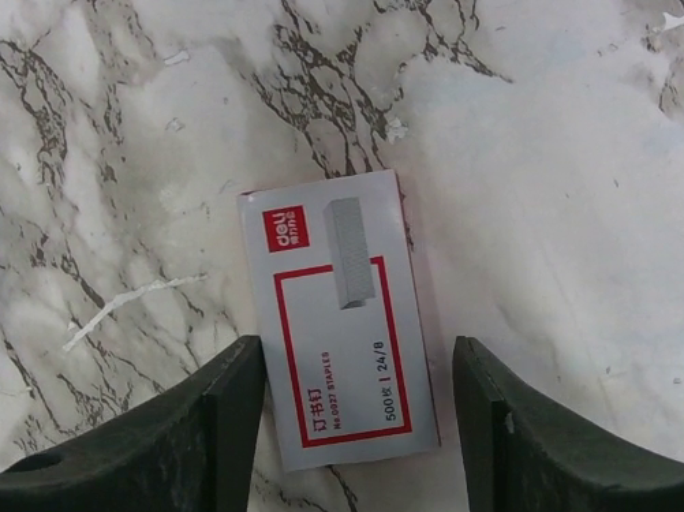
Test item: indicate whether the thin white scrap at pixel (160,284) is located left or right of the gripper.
Left, no doubt.

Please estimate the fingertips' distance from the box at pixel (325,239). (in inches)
1.2 inches in a straight line.

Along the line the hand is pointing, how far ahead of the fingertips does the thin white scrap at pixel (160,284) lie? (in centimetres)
Close to 1.5 centimetres.

